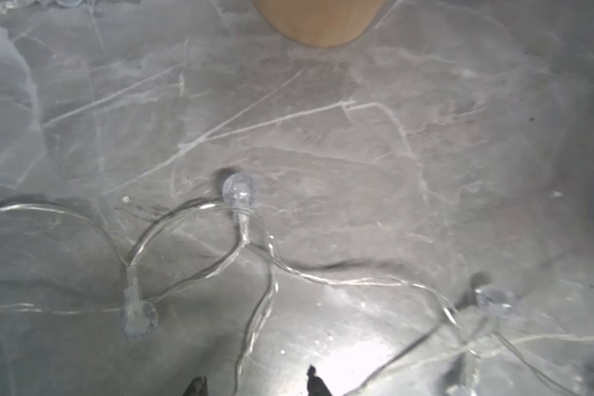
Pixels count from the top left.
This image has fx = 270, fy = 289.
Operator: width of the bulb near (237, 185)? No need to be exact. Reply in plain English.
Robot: 17 mm
